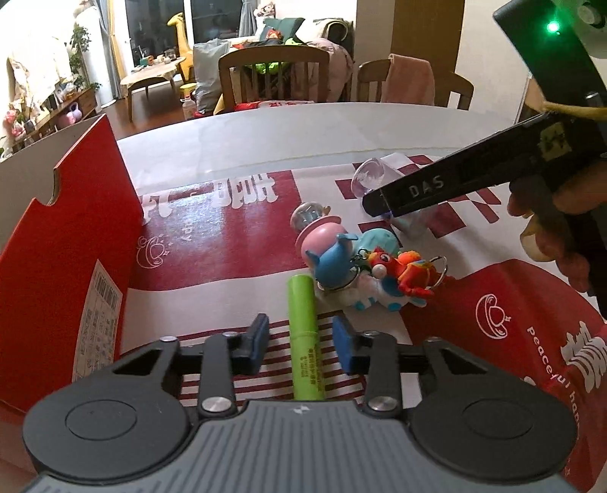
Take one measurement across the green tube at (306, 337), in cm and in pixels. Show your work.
Actual size ≈ 1.6 cm
Endpoints: (290, 339), (319, 336)
Size in the image = √((319 - 290)² + (339 - 336)²) = 29 px
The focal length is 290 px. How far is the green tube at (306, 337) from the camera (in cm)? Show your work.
Distance from the camera = focal length · actual size / size in the image = 290 · 1.6 / 29 = 16.0 cm
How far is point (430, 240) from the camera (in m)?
0.218
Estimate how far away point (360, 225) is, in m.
0.232
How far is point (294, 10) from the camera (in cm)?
243.2
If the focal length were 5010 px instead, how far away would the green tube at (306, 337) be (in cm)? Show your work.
Distance from the camera = focal length · actual size / size in the image = 5010 · 1.6 / 29 = 276.4 cm
